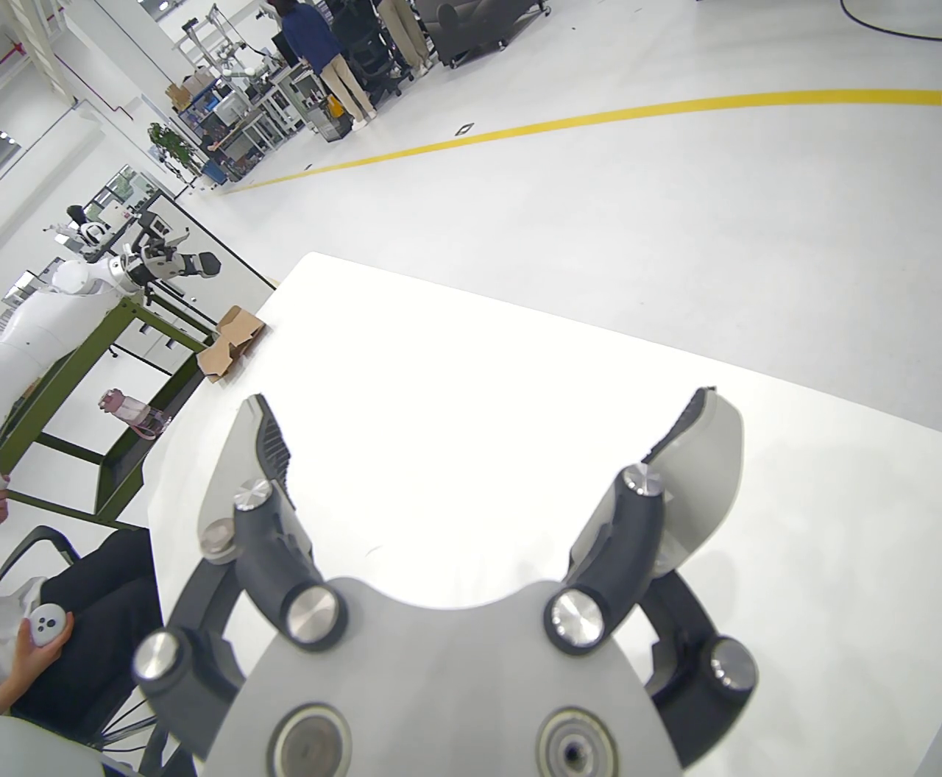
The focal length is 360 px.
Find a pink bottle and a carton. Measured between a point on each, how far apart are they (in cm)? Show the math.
Pink bottle: pixel (149, 421), depth ~ 101.5 cm
Carton: pixel (237, 327), depth ~ 70.4 cm
Gap across the image ~ 55.3 cm
Depth gap = 101.5 - 70.4 = 31.1 cm
Straight-line distance = sqrt(gap across the image**2 + depth gap**2) = sqrt(55.3**2 + 31.1**2) = 63.4 cm
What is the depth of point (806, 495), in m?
0.203
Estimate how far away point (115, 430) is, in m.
2.224
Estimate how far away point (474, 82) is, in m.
2.796
